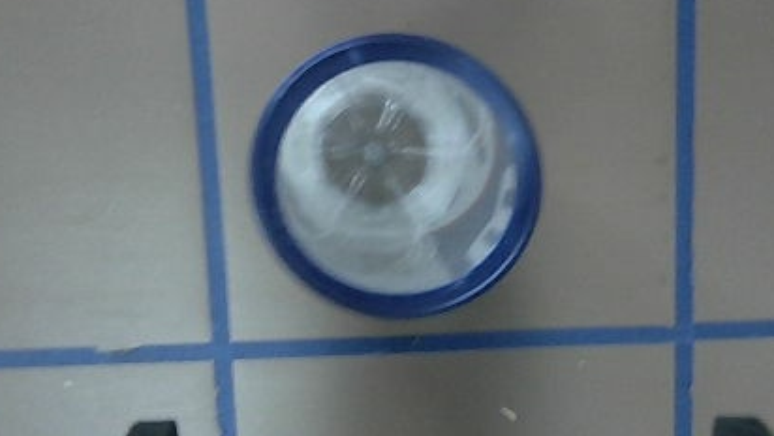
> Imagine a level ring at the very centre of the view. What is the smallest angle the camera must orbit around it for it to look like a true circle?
~7 degrees
